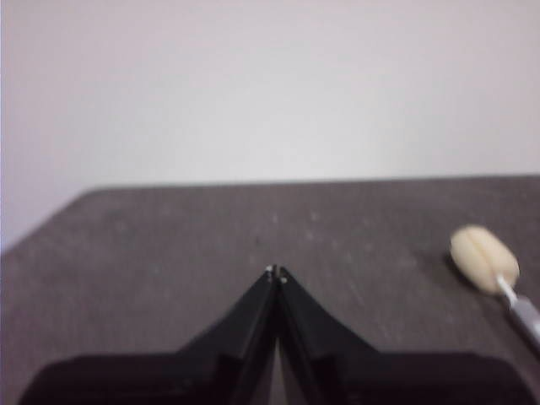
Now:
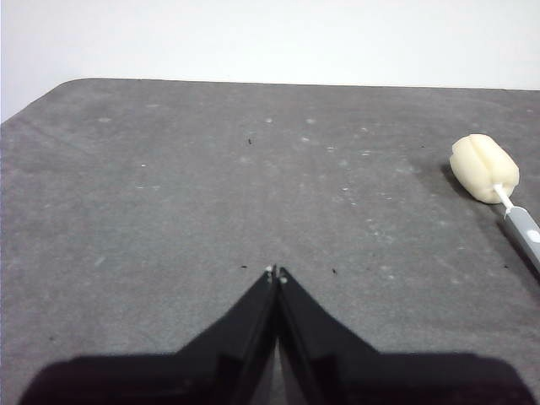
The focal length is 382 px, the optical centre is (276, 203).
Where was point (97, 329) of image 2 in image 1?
out of view
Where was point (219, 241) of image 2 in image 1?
hidden
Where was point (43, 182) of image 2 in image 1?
[62, 293]
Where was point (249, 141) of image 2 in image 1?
[256, 241]
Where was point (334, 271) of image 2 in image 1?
hidden
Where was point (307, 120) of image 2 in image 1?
[311, 217]
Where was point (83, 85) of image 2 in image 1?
[103, 194]
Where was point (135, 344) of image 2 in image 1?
out of view
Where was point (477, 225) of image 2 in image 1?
[485, 319]
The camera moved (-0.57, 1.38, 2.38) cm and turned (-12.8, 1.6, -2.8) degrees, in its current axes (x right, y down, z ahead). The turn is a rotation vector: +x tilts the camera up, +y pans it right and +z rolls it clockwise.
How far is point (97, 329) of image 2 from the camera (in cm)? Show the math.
Same point in image 1: out of view, so can't triangulate
Depth ≈ 24.9 cm
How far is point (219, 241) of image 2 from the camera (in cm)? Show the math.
Same point in image 1: hidden, so can't triangulate
Depth ≈ 32.8 cm
